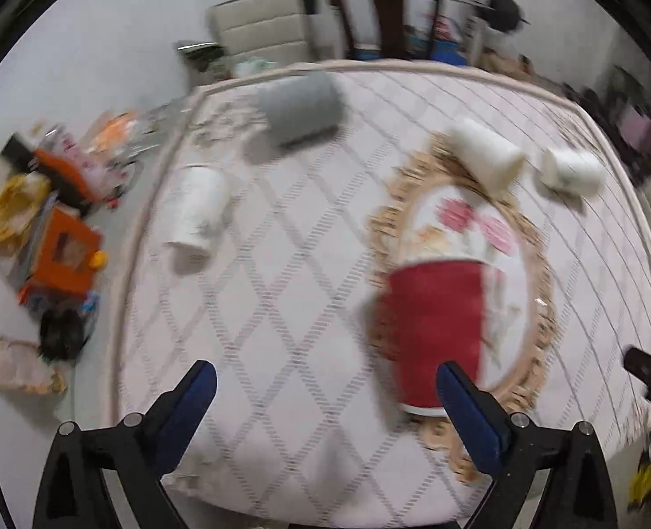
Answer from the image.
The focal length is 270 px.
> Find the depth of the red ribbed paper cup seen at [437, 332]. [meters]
0.173 m.
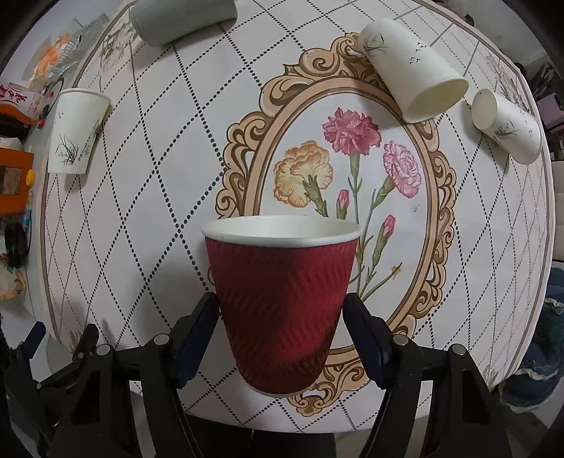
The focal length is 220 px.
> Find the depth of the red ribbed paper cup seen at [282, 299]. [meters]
0.085 m.
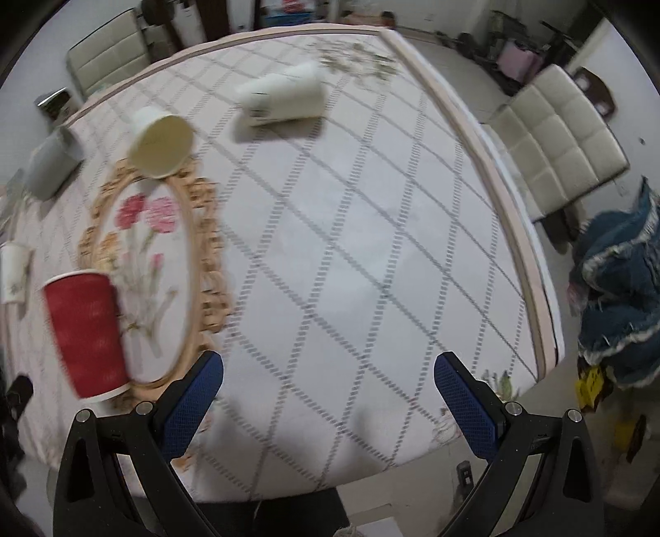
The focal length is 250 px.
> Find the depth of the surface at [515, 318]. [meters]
0.225 m.
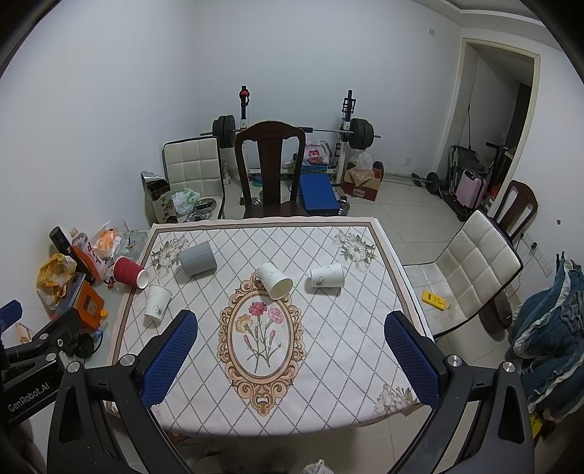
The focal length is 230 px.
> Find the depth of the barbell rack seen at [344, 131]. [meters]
1.912 m.
